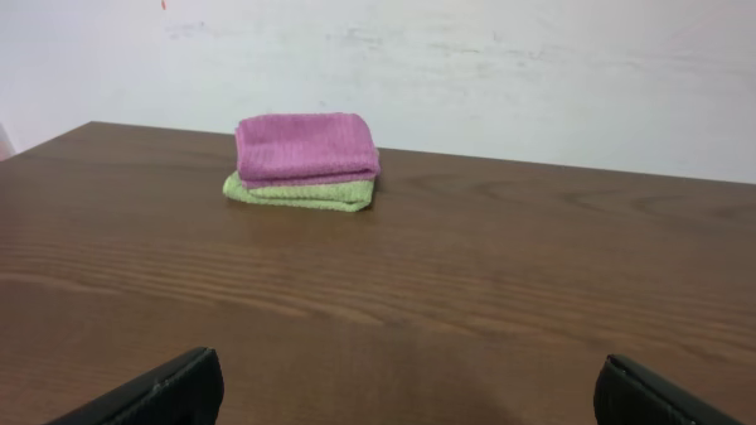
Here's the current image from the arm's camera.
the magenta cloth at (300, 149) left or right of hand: left
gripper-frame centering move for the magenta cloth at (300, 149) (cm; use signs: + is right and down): [-12.0, 5.3]
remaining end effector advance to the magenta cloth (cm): 38.7
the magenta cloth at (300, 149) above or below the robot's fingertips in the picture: above
